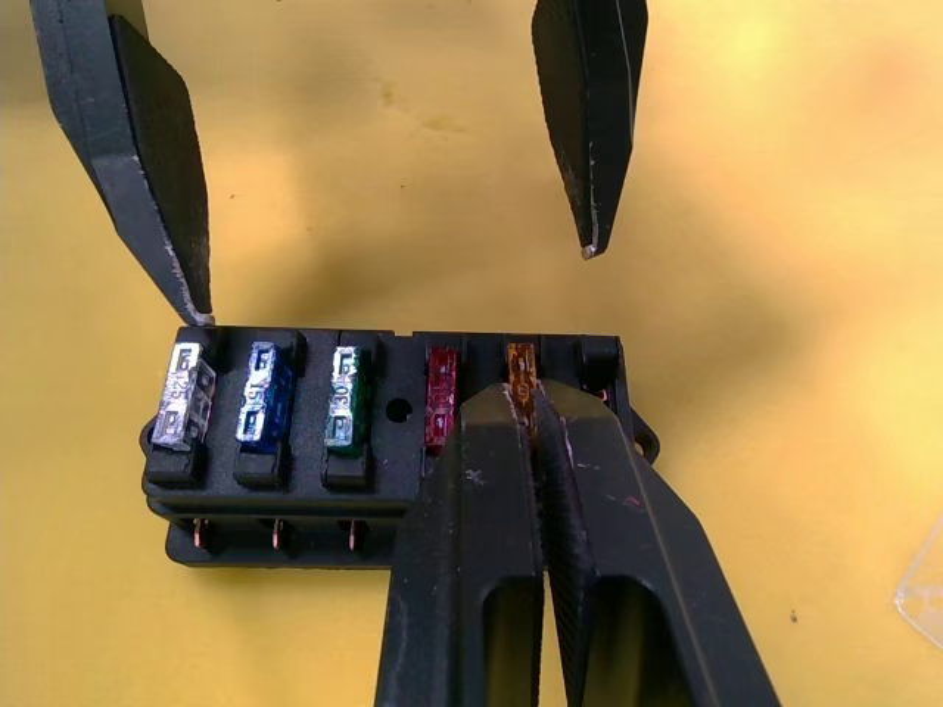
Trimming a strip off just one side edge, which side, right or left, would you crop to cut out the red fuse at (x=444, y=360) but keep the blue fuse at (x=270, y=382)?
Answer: right
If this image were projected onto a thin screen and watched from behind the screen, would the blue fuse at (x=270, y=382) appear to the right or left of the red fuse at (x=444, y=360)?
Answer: right
